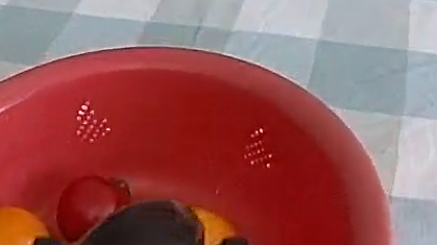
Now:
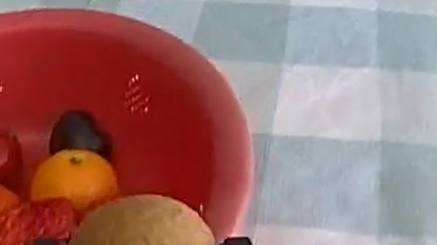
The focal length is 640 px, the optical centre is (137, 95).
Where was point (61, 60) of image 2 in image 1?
[177, 105]
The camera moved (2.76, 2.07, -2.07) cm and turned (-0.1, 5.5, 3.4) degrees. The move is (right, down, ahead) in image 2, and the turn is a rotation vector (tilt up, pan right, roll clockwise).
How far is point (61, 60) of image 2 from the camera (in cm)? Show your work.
Match in image 1: (177, 105)
Lens distortion: small
Without the rotation = (177, 105) rotated by (0.1, -5.5, -3.4) degrees = (116, 103)
Parallax in x = 116 - 61 = 55 px
Pixels from centre = 116 - 137 = -21 px
Depth = (focal length × move right - pixels from centre × move ahead) / parallax = (640 × 2.76 - (-21) × (-2.07)) / 55 = (1766.4 - 43.47) / 55 = 1722.93 / 55 = 31.3 cm
